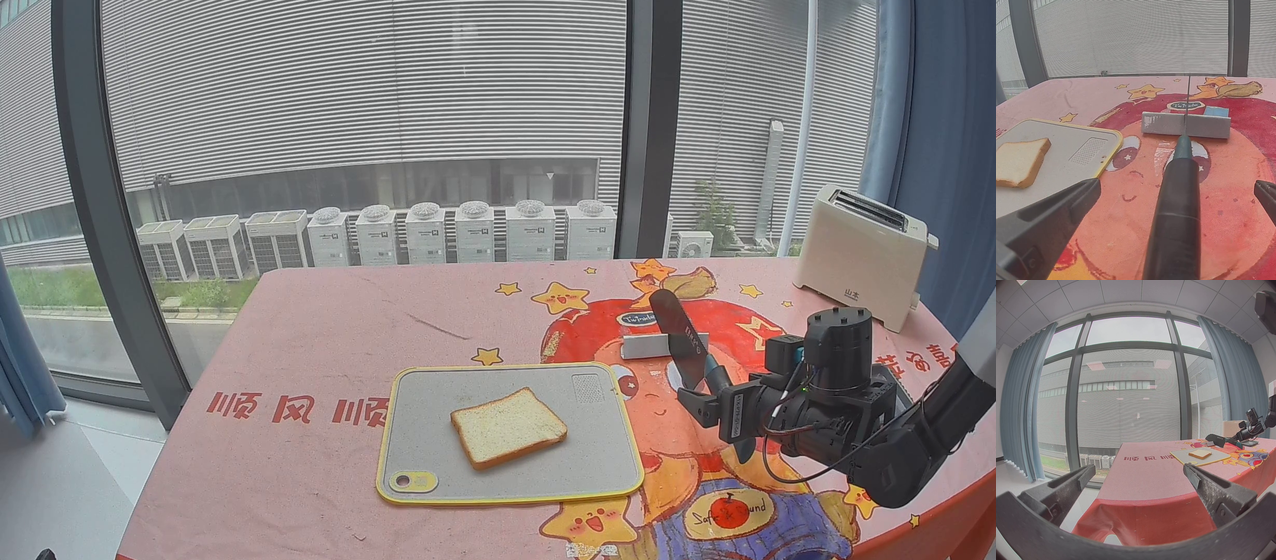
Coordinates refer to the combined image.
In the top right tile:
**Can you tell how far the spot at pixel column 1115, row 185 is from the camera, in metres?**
It's roughly 0.175 m from the lens.

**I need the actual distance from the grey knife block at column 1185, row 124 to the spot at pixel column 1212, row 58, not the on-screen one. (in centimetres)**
It comes to 69.7 cm.

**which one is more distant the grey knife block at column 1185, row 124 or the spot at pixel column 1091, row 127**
Farther: the spot at pixel column 1091, row 127

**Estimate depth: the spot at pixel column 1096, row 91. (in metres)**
Approximately 0.427 m.

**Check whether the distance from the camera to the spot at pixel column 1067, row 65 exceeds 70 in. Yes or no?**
no

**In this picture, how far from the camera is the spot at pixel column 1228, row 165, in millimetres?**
158 mm.

